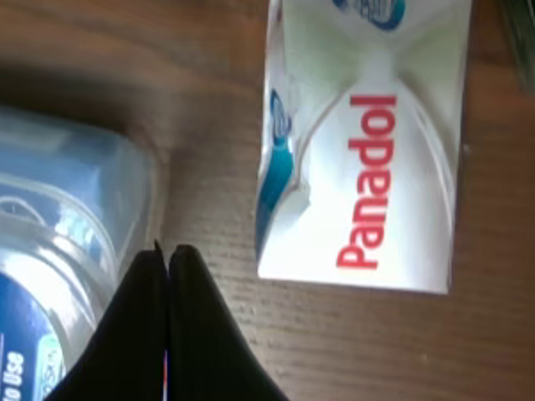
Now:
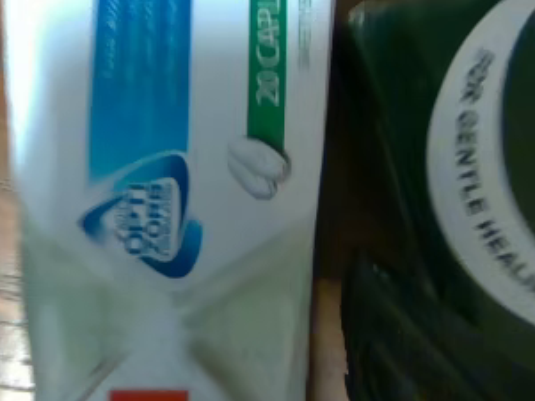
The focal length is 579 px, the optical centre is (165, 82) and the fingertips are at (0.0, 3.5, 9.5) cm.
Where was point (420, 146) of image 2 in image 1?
out of view
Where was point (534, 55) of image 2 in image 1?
out of view
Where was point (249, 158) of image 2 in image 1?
out of view
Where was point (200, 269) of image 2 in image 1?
[404, 26]
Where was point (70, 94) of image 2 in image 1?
out of view
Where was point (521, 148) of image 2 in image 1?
out of view
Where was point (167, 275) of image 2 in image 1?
[384, 30]
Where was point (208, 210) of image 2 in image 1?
out of view
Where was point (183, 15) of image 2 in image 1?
out of view
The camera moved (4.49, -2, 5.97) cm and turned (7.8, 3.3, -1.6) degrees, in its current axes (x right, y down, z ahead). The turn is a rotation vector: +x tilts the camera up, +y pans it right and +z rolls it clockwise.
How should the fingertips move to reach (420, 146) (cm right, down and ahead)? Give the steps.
In image 1: out of view, so can't triangulate
Estimated depth: about 8.5 cm
Right of the camera = (x - centre x) * depth / focal length = (420 - 165) * 8.5 / 579 = 3.7 cm
Down from the camera = (y - centre y) * depth / focal length = (146 - 82) * 8.5 / 579 = 0.9 cm
Offset = (right, down, depth) - fingertips = (3.7, 0.9, 8.5) - (0.0, 3.5, 9.5) = (3.7, -2.6, -1.0) cm
Between the fingers? no
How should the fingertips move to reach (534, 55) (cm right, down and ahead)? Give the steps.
In image 1: out of view, so can't triangulate
Estimated depth: about 8.3 cm
Right of the camera = (x - centre x) * depth / focal length = (534 - 165) * 8.3 / 579 = 5.3 cm
Down from the camera = (y - centre y) * depth / focal length = (55 - 82) * 8.3 / 579 = -0.4 cm
Offset = (right, down, depth) - fingertips = (5.3, -0.4, 8.3) - (0.0, 3.5, 9.5) = (5.3, -3.9, -1.2) cm
Between the fingers? no
